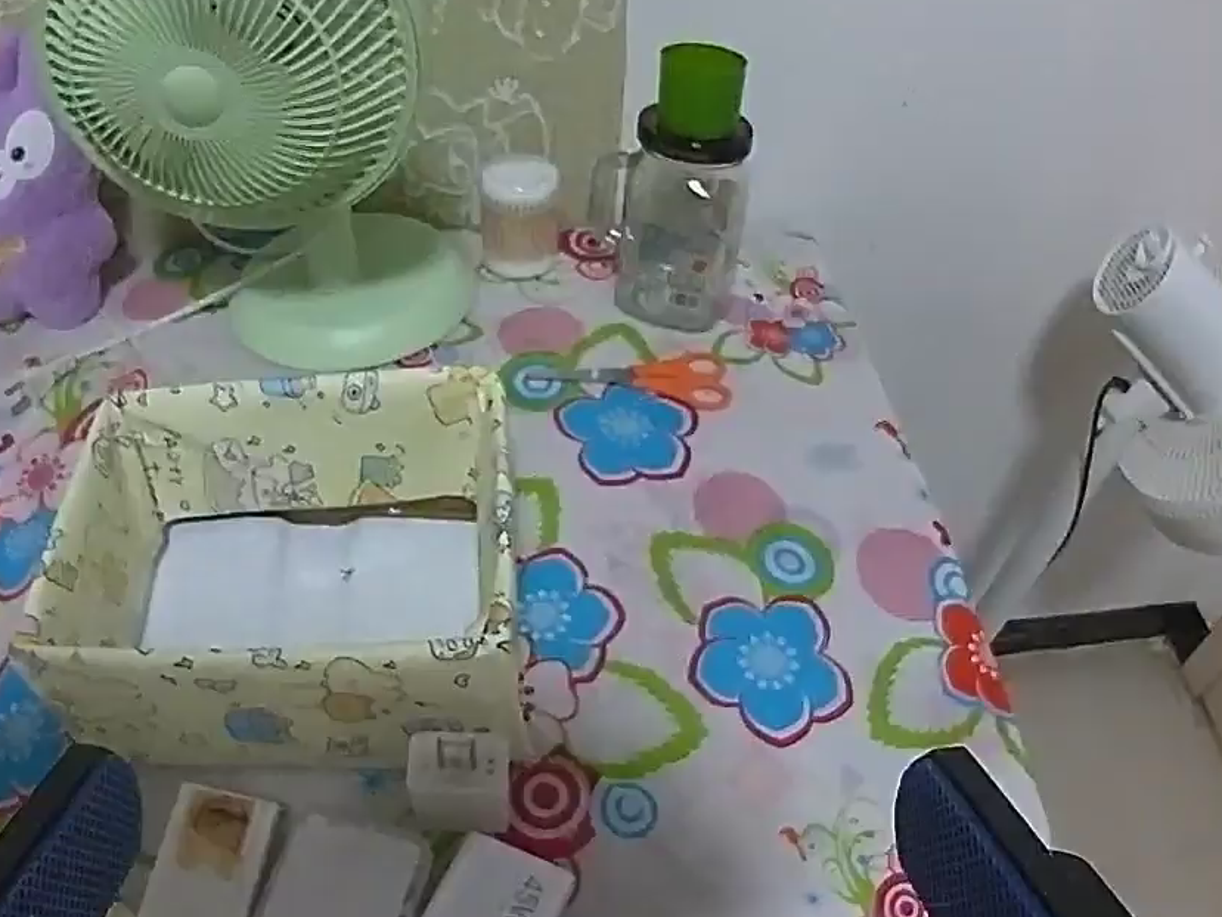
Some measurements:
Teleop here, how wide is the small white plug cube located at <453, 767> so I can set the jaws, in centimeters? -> Approximately 4.1 centimeters.
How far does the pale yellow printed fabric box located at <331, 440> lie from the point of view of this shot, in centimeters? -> Somewhere near 44.3 centimeters.
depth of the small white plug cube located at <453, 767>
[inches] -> The small white plug cube located at <453, 767> sits about 13.8 inches away.
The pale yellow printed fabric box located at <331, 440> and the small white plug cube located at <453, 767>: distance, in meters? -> Roughly 0.176 meters in a straight line.
